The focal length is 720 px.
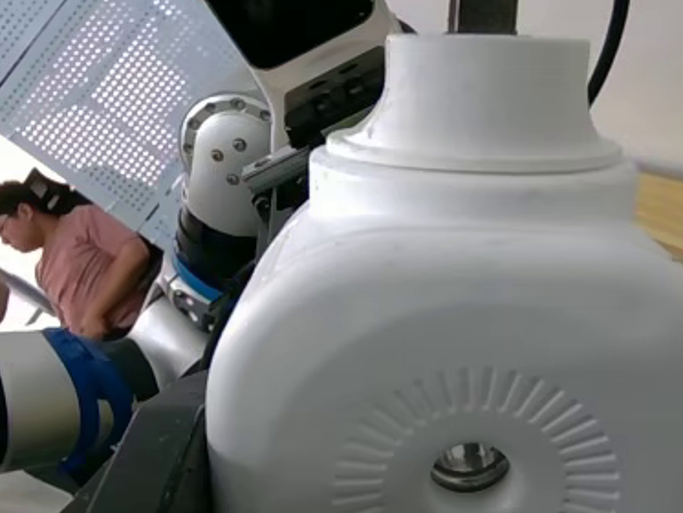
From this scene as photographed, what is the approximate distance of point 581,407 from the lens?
0.227 ft

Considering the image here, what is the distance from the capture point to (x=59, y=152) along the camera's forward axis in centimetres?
133.9

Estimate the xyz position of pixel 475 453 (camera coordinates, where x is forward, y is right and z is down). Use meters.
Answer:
(0.076, 0.015, 0.021)

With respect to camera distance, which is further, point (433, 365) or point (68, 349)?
point (68, 349)

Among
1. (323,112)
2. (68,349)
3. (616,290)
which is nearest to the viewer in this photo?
(616,290)

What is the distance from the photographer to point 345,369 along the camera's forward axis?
69 millimetres

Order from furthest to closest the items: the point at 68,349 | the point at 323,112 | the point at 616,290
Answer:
the point at 68,349, the point at 323,112, the point at 616,290

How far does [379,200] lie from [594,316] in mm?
24

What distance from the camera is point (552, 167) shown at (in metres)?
0.07

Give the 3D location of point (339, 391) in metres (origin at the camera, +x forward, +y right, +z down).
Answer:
(0.070, 0.000, 0.013)

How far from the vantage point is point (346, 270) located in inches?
2.70

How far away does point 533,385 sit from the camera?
69 millimetres

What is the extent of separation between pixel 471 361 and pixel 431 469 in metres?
0.01

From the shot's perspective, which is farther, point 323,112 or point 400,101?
point 323,112

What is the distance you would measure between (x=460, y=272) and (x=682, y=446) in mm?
29

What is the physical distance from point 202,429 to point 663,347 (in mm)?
49

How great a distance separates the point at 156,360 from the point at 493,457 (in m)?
0.32

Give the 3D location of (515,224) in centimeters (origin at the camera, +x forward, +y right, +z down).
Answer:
(7.1, 1.7, -0.3)

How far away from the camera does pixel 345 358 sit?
69 mm

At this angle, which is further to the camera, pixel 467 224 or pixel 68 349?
pixel 68 349

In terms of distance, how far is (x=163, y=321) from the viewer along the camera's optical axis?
0.37 meters

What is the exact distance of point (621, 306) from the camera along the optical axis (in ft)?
0.22
